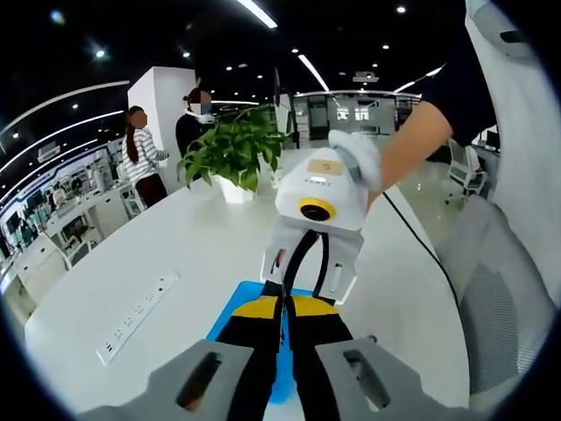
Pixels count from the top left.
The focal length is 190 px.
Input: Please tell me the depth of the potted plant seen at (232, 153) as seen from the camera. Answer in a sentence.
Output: It's about 57.5 centimeters away.
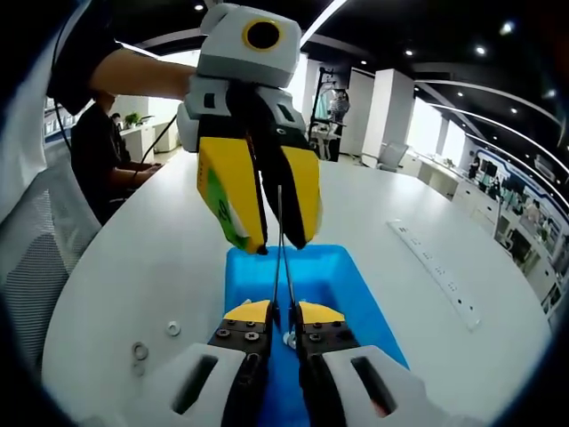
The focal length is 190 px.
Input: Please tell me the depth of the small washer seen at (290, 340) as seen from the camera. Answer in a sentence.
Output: It's about 14.4 centimeters away.
